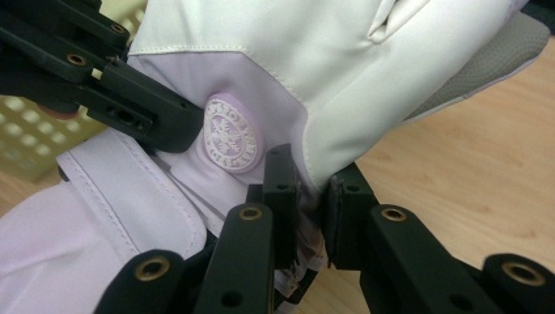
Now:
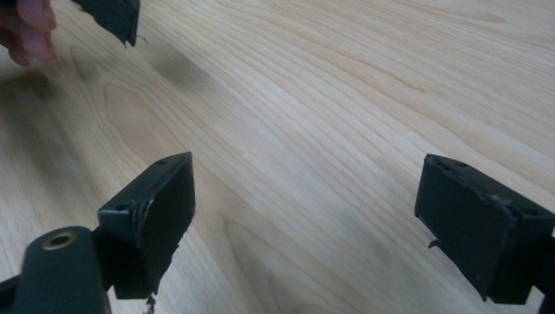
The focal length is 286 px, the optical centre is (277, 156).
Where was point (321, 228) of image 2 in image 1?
out of view
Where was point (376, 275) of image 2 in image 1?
out of view
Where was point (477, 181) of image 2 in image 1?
on the gripper
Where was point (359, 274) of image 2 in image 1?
out of view
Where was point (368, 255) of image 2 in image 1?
out of view
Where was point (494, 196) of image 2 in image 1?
on the gripper
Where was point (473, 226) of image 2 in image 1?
on the gripper
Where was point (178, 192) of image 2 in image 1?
on the gripper
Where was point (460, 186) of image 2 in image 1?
on the gripper
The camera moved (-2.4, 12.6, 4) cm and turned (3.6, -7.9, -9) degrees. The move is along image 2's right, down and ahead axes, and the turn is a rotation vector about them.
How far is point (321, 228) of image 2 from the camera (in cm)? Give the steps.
In image 1: out of view, so can't triangulate
Depth by eye ≈ 12.4 cm
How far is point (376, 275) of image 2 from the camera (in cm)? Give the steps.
In image 1: out of view, so can't triangulate
Depth by eye ≈ 11.2 cm
